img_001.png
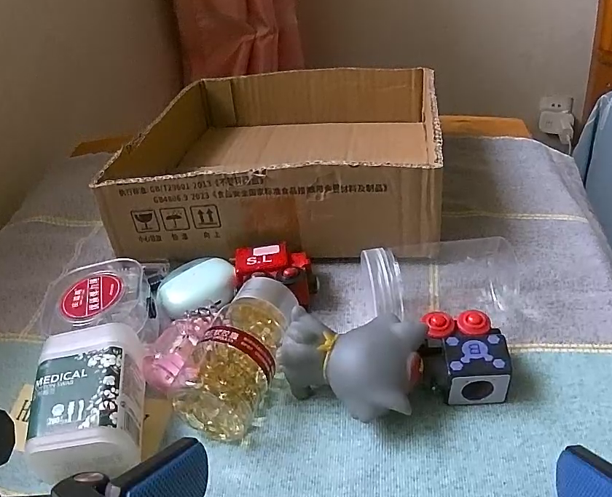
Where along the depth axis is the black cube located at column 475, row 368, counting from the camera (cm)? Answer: 26.9
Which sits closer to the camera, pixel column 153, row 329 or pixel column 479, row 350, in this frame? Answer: pixel column 479, row 350
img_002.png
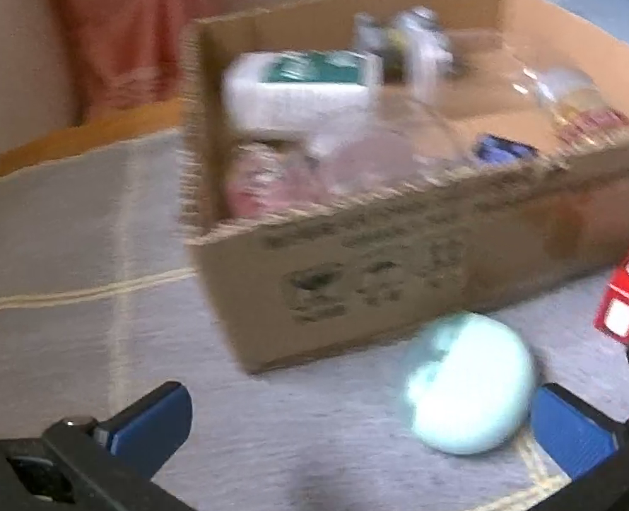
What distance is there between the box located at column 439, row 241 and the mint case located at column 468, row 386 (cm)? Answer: 5.3
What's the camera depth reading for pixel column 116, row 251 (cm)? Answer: 28.1
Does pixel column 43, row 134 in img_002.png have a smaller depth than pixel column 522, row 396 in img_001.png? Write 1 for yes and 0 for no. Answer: 0
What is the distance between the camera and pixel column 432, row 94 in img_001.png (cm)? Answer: 46.5
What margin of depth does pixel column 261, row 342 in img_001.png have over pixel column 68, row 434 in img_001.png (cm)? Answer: 4.3
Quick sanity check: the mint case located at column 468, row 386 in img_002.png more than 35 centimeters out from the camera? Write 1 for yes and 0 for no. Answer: 0
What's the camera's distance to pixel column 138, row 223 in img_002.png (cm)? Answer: 29.6
